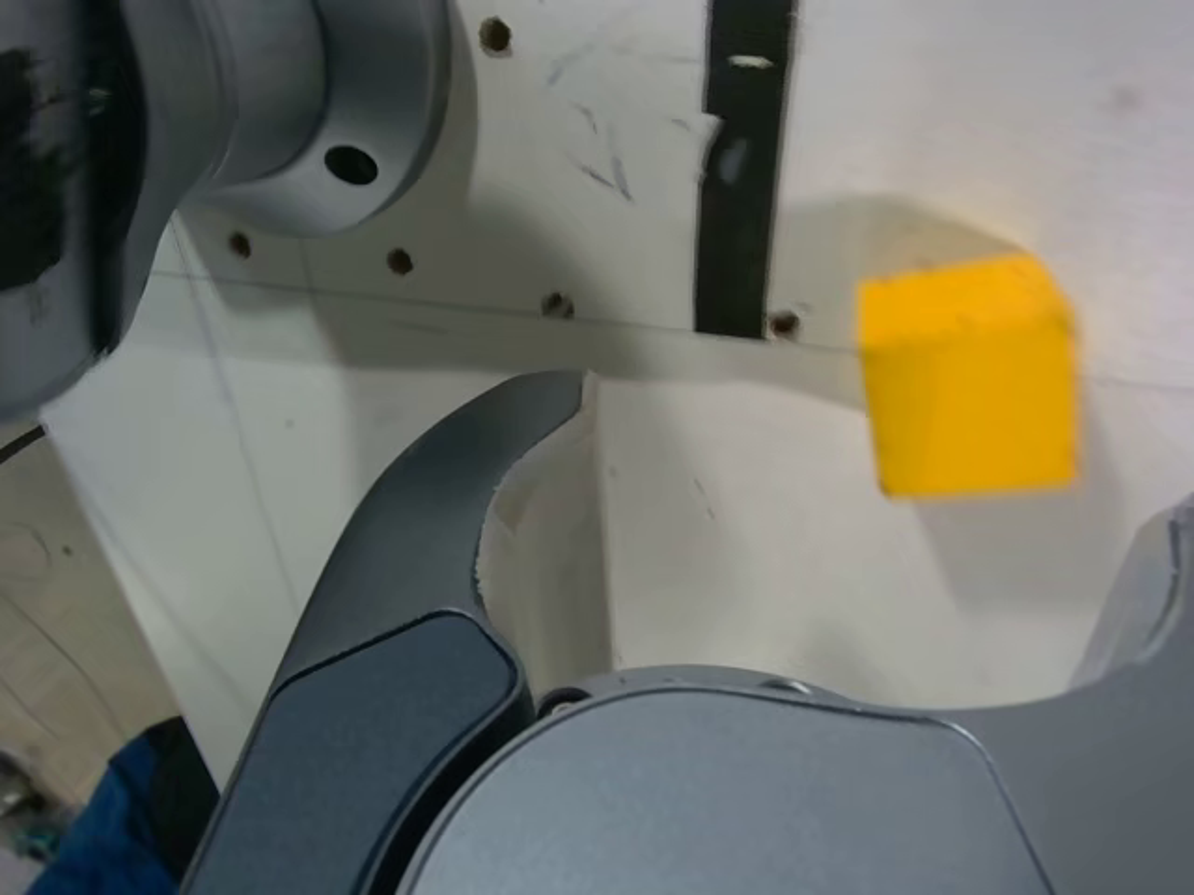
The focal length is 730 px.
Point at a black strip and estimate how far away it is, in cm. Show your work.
Location: (749, 51)
Opposite edges: (705, 162), (779, 169)
Apparent size = √((779 - 705)² + (169 - 162)²) = 74 px
Actual size ≈ 1.8 cm
Distance from the camera = focal length × actual size / apparent size = 730 × 1.8 / 74 = 17.8 cm
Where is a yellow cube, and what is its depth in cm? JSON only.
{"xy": [967, 349], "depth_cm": 14.7}
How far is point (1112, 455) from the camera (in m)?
0.190
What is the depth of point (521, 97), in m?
0.186
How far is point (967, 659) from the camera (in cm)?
23.7
